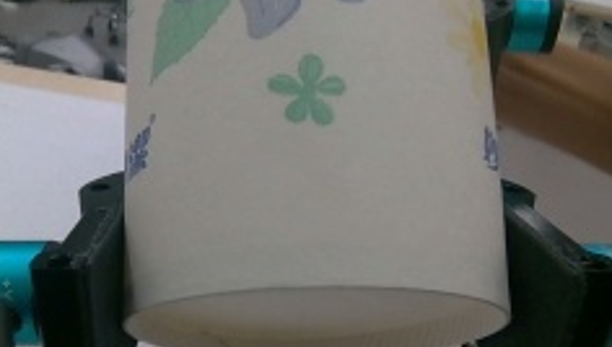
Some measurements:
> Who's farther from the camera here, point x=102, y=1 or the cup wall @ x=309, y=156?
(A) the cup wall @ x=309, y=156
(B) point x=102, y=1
(B)
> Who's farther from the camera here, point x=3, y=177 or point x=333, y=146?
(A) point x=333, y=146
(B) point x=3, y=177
(B)
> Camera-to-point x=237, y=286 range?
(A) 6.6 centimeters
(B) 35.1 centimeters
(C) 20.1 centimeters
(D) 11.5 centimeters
(A)
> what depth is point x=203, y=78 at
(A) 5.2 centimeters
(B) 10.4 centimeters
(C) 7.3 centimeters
(C)
